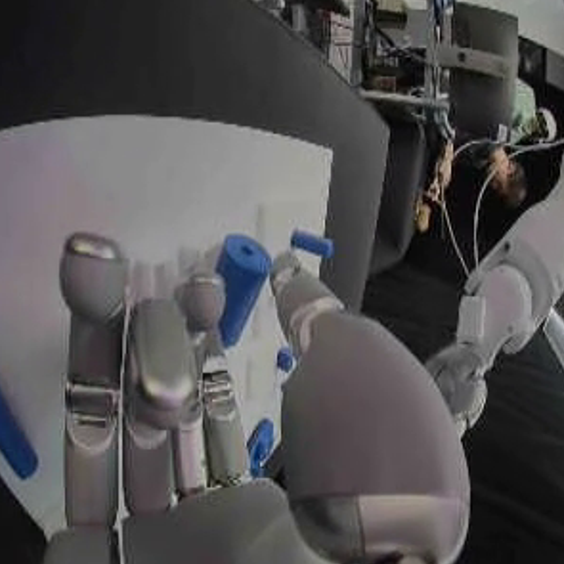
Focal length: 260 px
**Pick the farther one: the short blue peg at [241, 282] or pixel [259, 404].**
Pixel [259, 404]

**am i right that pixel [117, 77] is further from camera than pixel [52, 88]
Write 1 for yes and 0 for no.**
1

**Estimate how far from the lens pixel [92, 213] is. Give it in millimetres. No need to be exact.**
Around 105 mm

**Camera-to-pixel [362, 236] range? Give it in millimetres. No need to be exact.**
Around 593 mm

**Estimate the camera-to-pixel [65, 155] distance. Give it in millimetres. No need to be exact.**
Around 88 mm

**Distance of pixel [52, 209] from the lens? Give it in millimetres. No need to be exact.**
Around 87 mm

